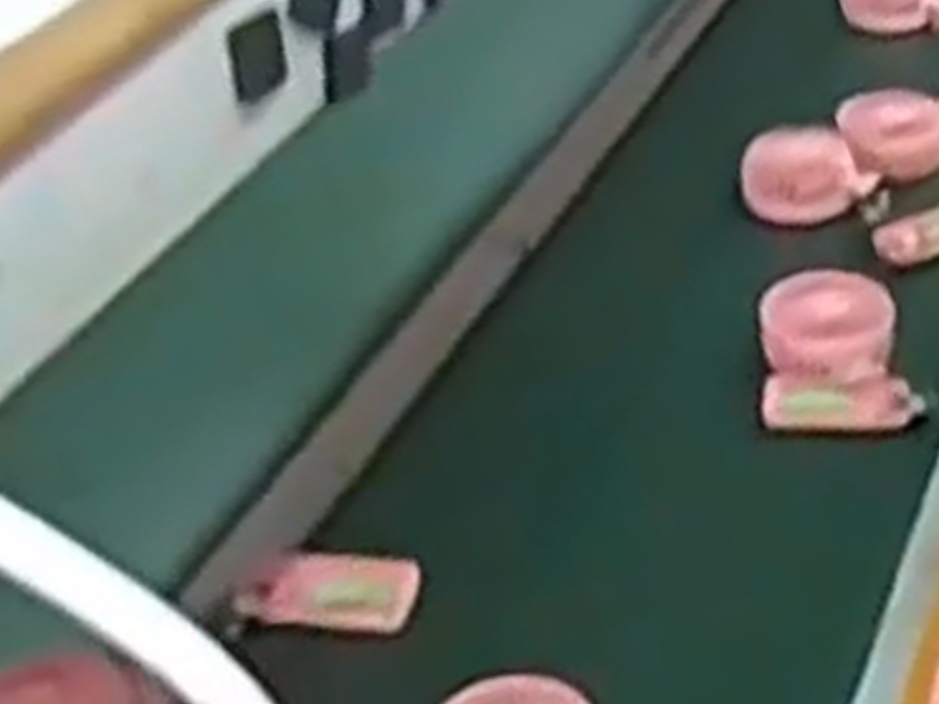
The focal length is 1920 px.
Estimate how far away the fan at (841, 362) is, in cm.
130.6
